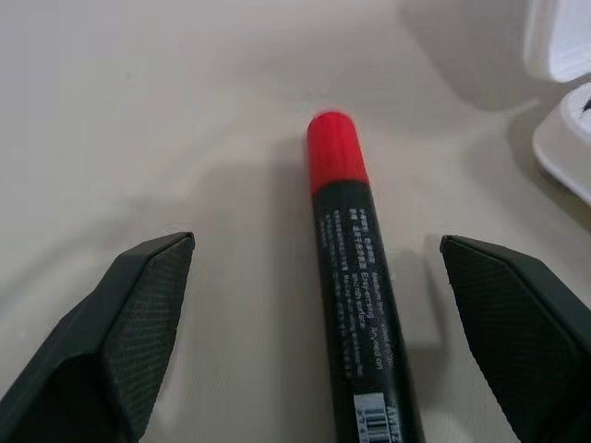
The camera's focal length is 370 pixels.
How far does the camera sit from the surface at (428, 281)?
10.8 cm
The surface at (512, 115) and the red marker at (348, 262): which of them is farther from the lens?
the surface at (512, 115)
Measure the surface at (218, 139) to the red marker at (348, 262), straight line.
7.4 cm
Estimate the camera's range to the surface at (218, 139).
13.8 cm
